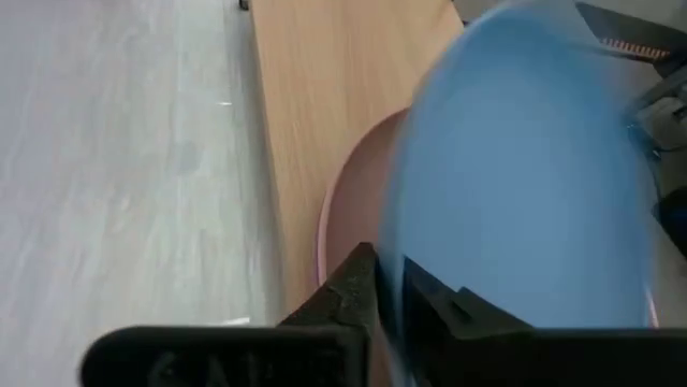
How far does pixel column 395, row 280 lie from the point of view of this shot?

0.090 meters

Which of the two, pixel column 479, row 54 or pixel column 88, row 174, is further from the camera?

pixel column 88, row 174

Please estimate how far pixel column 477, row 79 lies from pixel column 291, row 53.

0.142 meters

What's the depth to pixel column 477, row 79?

0.142 meters

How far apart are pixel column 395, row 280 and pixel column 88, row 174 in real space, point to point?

0.205 meters

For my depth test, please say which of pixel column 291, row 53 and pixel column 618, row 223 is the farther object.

pixel column 291, row 53

